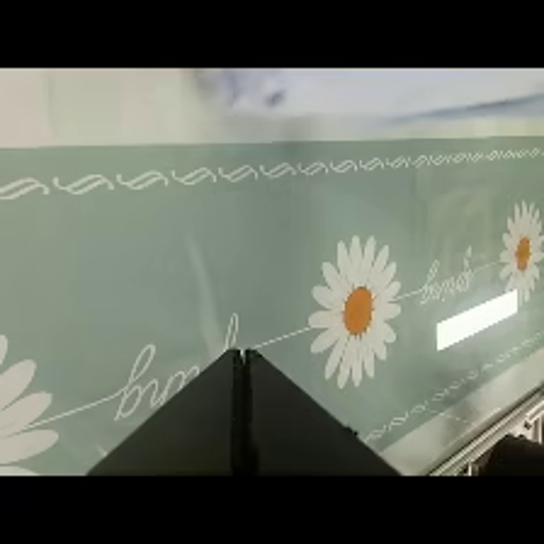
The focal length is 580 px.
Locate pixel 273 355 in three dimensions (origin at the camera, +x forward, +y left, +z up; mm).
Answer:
(394, -13, -50)

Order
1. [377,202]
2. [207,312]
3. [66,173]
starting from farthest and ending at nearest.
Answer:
1. [377,202]
2. [207,312]
3. [66,173]

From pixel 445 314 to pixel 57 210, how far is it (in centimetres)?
39.7

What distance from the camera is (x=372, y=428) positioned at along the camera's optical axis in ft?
1.604

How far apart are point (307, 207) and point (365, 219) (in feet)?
0.226

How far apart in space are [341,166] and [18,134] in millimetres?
236

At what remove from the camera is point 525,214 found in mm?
661

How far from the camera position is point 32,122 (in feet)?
0.878

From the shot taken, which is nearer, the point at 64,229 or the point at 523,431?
the point at 64,229

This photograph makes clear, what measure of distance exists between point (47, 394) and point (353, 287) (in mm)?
247

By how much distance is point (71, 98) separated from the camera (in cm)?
27.9

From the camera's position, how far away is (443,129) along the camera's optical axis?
1.697 feet

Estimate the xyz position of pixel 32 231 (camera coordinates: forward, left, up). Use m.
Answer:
(0.273, 0.103, 0.023)

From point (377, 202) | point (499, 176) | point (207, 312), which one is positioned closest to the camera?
point (207, 312)

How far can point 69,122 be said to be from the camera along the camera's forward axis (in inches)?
11.01

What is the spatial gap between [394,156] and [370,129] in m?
0.038

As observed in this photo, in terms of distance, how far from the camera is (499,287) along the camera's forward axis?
63.4cm

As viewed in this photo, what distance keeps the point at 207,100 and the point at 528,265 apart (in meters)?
0.499

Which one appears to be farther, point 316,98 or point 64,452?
point 316,98

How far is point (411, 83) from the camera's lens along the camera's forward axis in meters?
0.476

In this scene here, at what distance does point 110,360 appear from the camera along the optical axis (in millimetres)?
309

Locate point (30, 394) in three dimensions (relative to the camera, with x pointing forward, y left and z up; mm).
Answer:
(280, 107, -54)
